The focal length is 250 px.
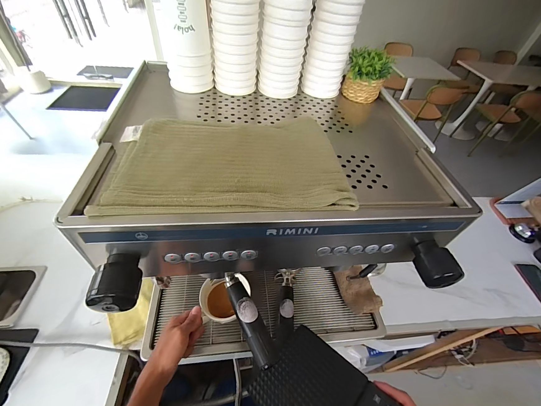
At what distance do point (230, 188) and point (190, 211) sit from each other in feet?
0.20

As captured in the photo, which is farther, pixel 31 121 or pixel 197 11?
pixel 31 121

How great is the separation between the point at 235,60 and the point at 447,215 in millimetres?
454

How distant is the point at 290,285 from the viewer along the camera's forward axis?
1.808 feet

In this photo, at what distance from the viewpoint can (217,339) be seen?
1.859 ft

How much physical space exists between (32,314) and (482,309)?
1.20 m

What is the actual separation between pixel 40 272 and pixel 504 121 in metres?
2.95

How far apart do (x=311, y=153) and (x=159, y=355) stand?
15.40 inches

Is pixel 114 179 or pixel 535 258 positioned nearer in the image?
pixel 114 179

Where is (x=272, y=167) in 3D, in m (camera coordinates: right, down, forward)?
(0.003, -0.049, 0.351)

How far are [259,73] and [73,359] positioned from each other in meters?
0.74

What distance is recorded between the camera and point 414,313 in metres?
0.73

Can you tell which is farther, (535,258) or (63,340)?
(535,258)

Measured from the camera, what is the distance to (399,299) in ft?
2.47

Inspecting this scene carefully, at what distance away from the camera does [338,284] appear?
0.60 m

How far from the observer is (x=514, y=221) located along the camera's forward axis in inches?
36.72

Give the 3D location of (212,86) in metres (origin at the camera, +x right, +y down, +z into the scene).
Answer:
(-0.122, -0.244, 0.522)

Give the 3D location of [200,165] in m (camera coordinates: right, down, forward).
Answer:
(-0.096, -0.051, 0.342)

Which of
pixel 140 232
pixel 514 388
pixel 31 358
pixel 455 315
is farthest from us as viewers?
pixel 514 388

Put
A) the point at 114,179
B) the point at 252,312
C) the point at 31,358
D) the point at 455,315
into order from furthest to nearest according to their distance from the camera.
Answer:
the point at 455,315, the point at 31,358, the point at 252,312, the point at 114,179

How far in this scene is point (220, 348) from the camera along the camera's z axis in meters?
0.56

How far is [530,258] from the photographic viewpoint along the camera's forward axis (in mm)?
831

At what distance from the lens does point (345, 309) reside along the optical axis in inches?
22.91
